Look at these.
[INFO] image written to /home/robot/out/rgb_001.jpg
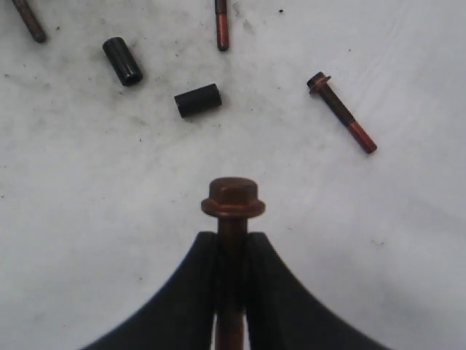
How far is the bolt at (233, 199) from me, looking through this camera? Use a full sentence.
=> Looking through the camera, the bolt at (233, 199) is about 106 millimeters away.
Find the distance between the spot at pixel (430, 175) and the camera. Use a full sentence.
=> Relative to the camera, the spot at pixel (430, 175) sits at a depth of 286 millimeters.
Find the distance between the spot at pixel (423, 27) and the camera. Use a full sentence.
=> From where the picture was taken, the spot at pixel (423, 27) is about 306 millimeters away.
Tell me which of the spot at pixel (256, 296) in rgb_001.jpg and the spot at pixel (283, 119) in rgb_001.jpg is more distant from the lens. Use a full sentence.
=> From the camera's viewpoint, the farther of the spot at pixel (256, 296) in rgb_001.jpg and the spot at pixel (283, 119) in rgb_001.jpg is the spot at pixel (283, 119) in rgb_001.jpg.
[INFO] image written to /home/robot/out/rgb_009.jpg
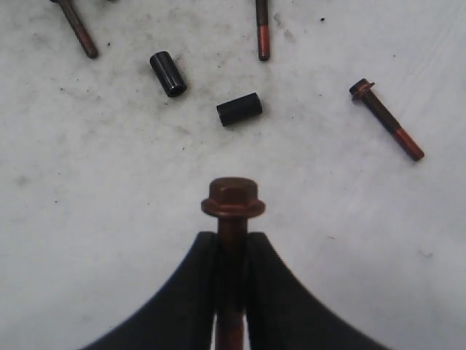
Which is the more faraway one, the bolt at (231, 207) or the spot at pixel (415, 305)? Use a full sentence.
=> Of the bolt at (231, 207) and the spot at pixel (415, 305), the one with the larger depth is the spot at pixel (415, 305).
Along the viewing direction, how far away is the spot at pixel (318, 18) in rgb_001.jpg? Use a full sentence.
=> The picture puts the spot at pixel (318, 18) in rgb_001.jpg at a depth of 304 millimeters.
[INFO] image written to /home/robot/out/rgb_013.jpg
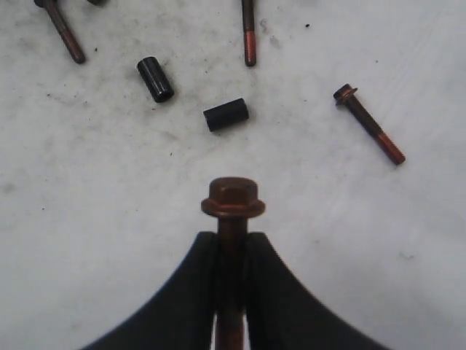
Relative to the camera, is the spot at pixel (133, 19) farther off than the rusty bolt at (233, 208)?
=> yes
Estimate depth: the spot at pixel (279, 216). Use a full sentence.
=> The camera is separated from the spot at pixel (279, 216) by 282 millimeters.
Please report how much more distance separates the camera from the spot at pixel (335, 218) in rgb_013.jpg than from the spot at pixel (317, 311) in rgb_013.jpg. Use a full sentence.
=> How much farther the spot at pixel (335, 218) in rgb_013.jpg is than the spot at pixel (317, 311) in rgb_013.jpg from the camera: 207 millimeters.
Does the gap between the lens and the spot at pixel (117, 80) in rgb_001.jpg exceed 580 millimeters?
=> no
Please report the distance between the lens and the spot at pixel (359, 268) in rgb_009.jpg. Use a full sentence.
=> The distance from the camera to the spot at pixel (359, 268) in rgb_009.jpg is 266 millimeters.
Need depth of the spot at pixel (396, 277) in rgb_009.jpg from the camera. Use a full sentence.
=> The distance from the camera to the spot at pixel (396, 277) in rgb_009.jpg is 263 millimeters.
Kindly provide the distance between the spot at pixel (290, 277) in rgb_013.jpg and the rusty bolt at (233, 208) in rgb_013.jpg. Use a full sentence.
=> As the crow flies, the spot at pixel (290, 277) in rgb_013.jpg to the rusty bolt at (233, 208) in rgb_013.jpg is 29 millimeters.
